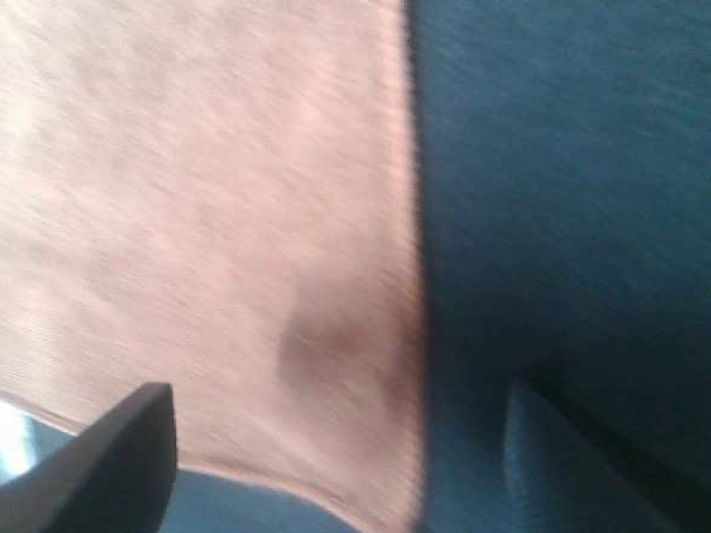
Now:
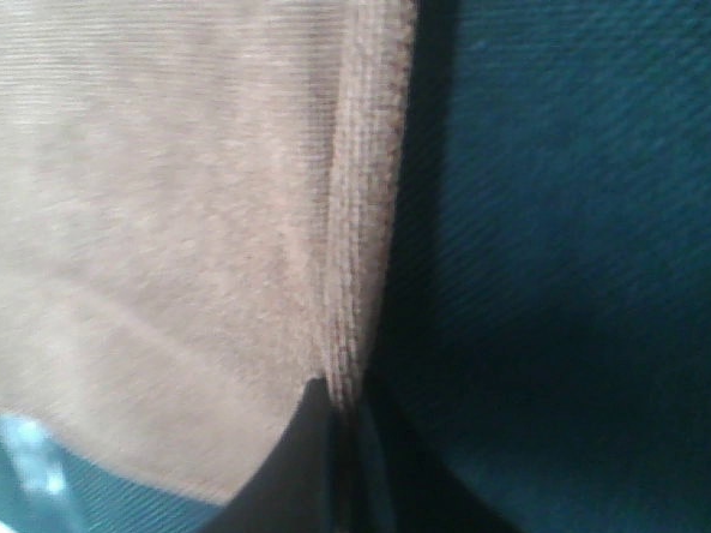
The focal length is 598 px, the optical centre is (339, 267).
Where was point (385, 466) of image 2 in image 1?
on the gripper
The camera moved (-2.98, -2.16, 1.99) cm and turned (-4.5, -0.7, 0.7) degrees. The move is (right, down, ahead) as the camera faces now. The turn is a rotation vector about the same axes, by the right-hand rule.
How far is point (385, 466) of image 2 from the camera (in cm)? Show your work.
Same point in image 1: it moves with the camera, so can't triangulate
Depth by eye ≈ 8.4 cm
